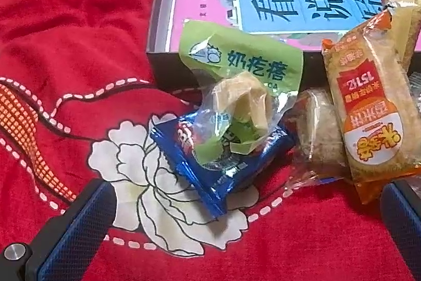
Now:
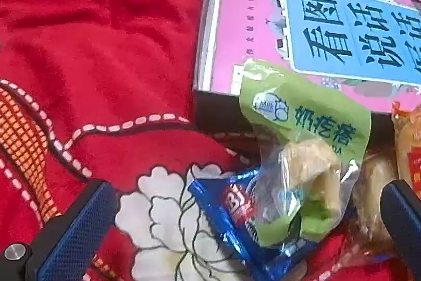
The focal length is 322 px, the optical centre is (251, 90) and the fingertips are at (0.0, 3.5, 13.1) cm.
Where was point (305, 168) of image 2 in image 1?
[231, 94]
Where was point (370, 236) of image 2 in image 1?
[310, 157]
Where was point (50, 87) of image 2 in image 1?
[38, 75]
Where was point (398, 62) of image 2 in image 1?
[345, 14]
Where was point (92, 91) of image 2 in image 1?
[70, 70]
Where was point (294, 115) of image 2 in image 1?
[227, 58]
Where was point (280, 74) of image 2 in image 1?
[214, 28]
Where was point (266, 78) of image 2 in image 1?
[201, 33]
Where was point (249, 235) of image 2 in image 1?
[196, 161]
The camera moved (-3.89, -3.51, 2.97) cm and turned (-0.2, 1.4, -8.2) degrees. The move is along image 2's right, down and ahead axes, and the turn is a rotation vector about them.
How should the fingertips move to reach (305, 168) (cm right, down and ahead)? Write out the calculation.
Match in image 1: (231, 94)
Lens distortion: small
Without the rotation = (231, 94) rotated by (0.2, -1.4, 8.2) degrees = (223, 89)
Shift in x = 223 - 305 = -82 px
Pixels from centre = 223 - 251 = -28 px
Depth = (focal length · move right - pixels from centre · move ahead) / shift = (322 · (-3.89) - (-28) · 2.97) / (-82) = (-1252.58 - (-83.16)) / (-82) = -1169.42 / (-82) = 14.3 cm
Right of the camera ≈ 2.5 cm
Down from the camera ≈ 3.6 cm
Offset = (right, down, depth) - fingertips = (2.5, 3.6, 14.3) - (0.0, 3.5, 13.1) = (2.5, 0.1, 1.2) cm
Between the fingers? maybe
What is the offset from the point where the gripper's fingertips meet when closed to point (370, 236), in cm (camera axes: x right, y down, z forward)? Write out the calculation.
Match in image 1: (310, 157)
Lens distortion: too large to triangulate
Estimated depth ≈ 15.2 cm
Right of the camera ≈ 6.4 cm
Down from the camera ≈ 7.9 cm
Offset = (right, down, depth) - fingertips = (6.4, 7.9, 15.2) - (0.0, 3.5, 13.1) = (6.4, 4.4, 2.1) cm
Between the fingers? no
